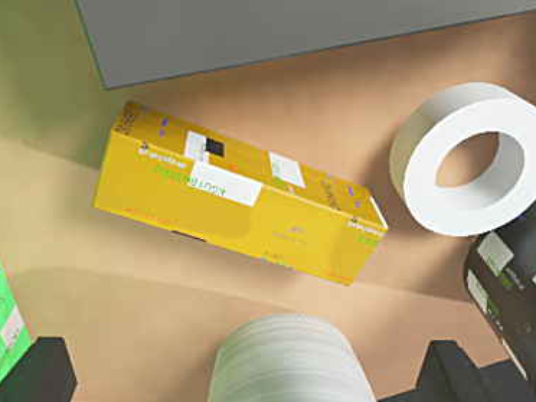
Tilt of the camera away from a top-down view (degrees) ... 29 degrees
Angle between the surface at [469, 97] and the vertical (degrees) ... 1 degree
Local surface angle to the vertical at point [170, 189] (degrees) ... 90 degrees
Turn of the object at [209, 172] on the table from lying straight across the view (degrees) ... 23 degrees
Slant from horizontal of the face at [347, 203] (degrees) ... 90 degrees
